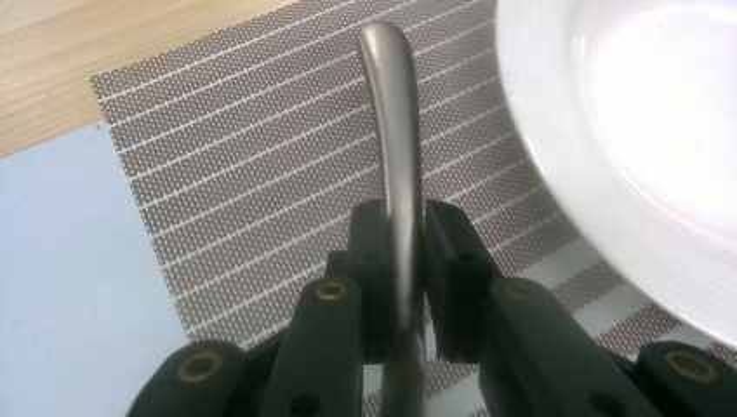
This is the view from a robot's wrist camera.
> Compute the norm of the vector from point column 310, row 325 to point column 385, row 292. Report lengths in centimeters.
2.0 cm
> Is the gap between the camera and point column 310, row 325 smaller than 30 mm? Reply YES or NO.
NO
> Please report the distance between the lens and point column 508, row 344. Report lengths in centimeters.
6.1 cm
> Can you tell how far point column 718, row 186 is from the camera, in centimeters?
14.8 cm
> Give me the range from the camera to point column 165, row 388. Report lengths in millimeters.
52 mm
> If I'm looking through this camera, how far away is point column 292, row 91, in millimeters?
158 mm
